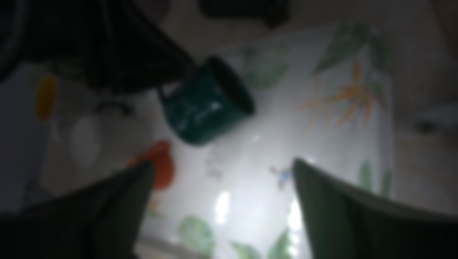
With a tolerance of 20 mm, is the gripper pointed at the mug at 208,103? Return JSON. {"value": false}
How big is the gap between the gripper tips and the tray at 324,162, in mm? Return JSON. {"value_mm": 158}
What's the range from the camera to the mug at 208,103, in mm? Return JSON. {"value_mm": 248}
